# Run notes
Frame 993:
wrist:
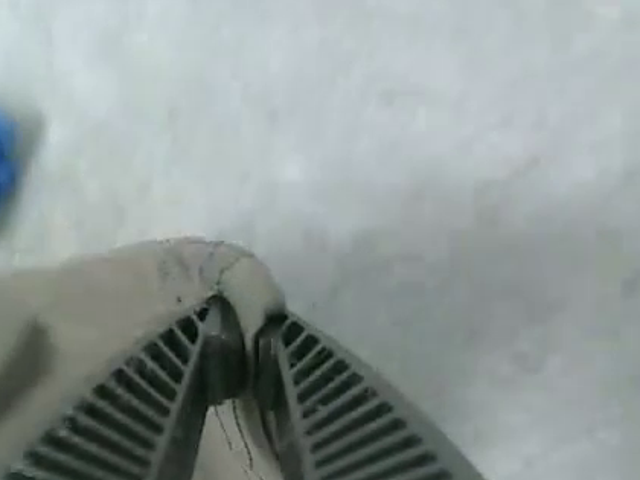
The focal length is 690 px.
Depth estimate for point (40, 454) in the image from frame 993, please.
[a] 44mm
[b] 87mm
[b] 87mm

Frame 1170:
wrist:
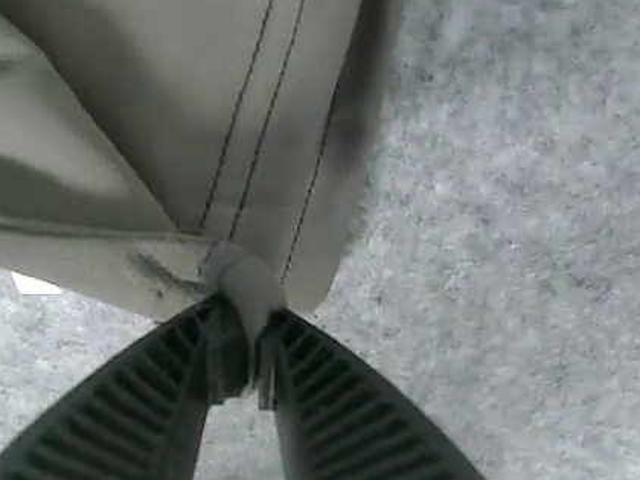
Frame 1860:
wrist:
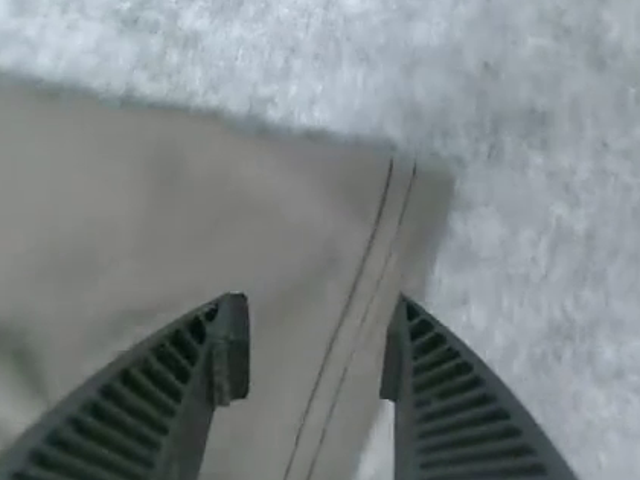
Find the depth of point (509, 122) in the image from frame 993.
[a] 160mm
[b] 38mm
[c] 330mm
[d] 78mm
[c] 330mm

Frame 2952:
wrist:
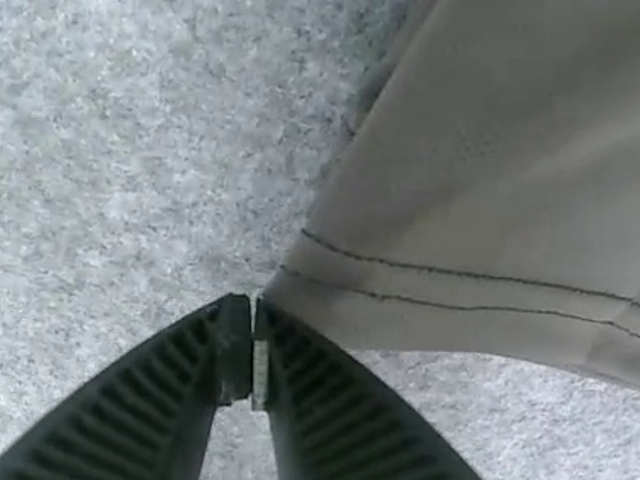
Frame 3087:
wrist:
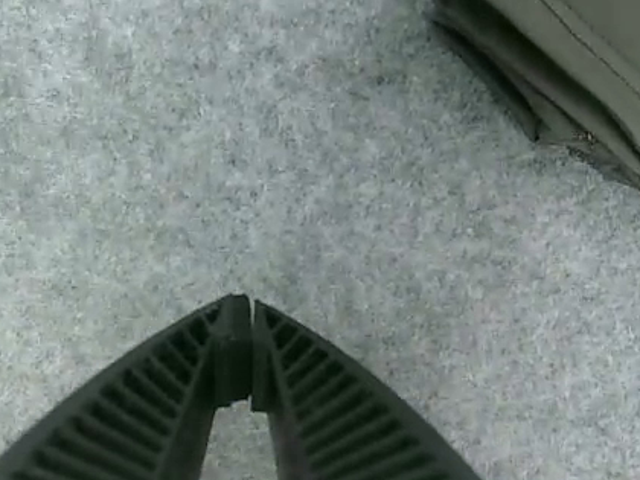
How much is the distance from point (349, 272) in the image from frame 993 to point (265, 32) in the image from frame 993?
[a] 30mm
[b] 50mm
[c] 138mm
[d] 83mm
[c] 138mm

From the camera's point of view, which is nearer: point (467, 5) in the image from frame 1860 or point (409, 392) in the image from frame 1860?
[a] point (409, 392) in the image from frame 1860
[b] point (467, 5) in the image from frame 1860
[a] point (409, 392) in the image from frame 1860

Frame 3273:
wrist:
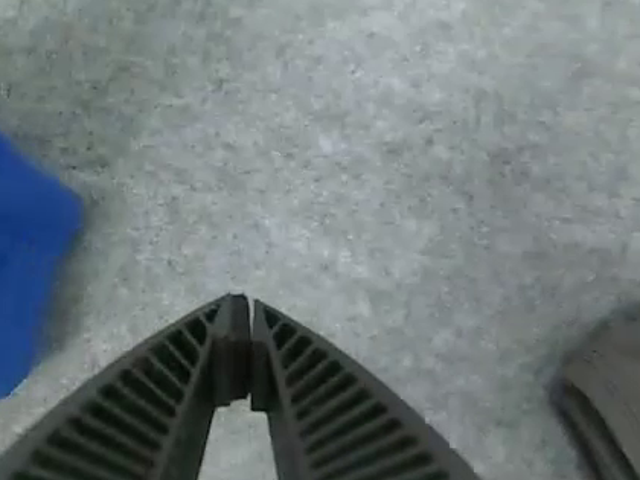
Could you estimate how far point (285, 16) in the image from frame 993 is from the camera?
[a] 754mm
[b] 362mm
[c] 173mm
[b] 362mm

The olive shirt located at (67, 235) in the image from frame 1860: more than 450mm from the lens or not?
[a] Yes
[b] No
[b] No

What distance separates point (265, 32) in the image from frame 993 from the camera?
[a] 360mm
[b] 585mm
[a] 360mm

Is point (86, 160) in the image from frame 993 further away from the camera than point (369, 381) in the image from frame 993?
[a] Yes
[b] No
[a] Yes

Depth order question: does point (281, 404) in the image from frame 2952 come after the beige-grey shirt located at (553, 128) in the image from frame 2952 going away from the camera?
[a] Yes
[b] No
[b] No

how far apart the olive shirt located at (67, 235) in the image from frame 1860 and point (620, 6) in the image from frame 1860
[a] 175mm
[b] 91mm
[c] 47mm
[a] 175mm

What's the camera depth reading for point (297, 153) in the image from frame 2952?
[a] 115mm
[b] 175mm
[b] 175mm

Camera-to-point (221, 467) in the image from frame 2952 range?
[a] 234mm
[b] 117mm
[a] 234mm

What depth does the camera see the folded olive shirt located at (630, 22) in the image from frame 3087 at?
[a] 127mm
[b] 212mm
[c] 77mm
[b] 212mm

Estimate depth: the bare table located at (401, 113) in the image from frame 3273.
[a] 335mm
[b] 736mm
[a] 335mm

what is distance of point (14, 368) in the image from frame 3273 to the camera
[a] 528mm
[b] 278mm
[b] 278mm

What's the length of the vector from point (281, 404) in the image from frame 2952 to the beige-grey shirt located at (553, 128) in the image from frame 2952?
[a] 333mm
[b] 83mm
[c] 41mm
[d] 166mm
[b] 83mm

